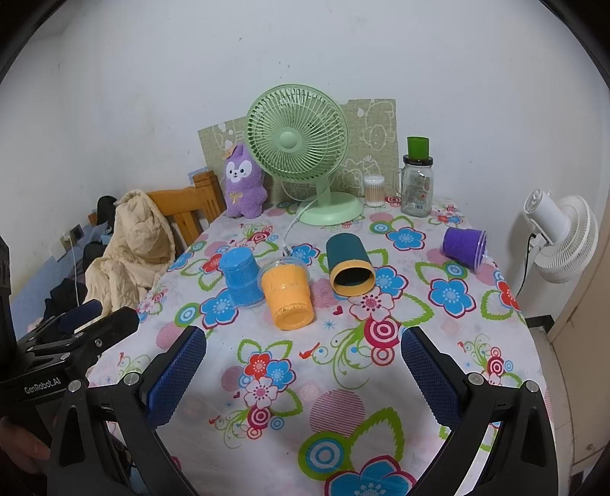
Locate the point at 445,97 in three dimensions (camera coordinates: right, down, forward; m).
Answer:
(0.379, -0.435, 0.422)

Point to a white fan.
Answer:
[561,236]

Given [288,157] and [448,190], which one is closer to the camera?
[288,157]

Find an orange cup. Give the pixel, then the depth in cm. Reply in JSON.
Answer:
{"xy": [289, 297], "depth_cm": 29.3}

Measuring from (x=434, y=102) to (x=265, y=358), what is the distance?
0.693 metres

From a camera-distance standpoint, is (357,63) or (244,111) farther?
(244,111)

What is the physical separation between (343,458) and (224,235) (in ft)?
1.827

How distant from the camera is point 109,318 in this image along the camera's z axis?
109 mm

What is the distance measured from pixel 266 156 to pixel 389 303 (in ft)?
1.195

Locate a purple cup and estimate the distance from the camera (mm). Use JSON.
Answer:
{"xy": [464, 247], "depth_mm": 324}

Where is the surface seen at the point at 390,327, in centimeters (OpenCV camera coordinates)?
(11.6, 8.8, 29.0)

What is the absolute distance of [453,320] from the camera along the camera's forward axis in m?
0.270

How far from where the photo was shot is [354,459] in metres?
0.163

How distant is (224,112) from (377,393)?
0.764 m

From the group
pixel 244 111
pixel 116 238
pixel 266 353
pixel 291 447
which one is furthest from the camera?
pixel 116 238

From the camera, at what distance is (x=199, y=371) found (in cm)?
27.5

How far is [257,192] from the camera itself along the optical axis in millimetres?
626

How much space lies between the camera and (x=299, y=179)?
1.608 feet

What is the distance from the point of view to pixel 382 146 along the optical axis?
0.560 m

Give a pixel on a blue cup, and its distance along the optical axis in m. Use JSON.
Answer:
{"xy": [240, 277], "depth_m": 0.337}

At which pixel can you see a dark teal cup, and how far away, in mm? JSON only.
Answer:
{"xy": [348, 264], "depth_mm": 322}

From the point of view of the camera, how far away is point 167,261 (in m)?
0.831
